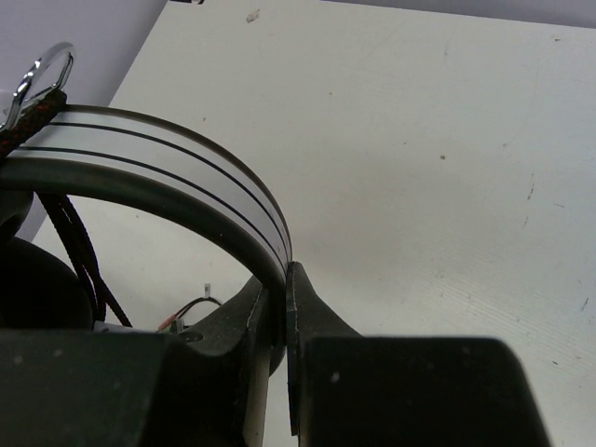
Which one's further back, the surface at <463, 100> or the surface at <345, 96>?
Answer:
surface at <345, 96>
Which sits in front relative to the camera, the surface at <462, 283> or the surface at <28, 188>?
Answer:
surface at <28, 188>
Can you measure the surface at <526, 77> to the surface at <462, 283>? Measure in cm. Digits only.
Answer:
28.2
At what distance from the camera does the surface at <526, 77> appear? Measure in cm. Digits only.
Answer:
46.7
For this image, determine the depth of the surface at <236, 101>. Measure in cm. Digits only.
Answer:
65.3
Give me the depth of the surface at <384, 102>. Measure in cm. Digits only.
Answer:
53.8
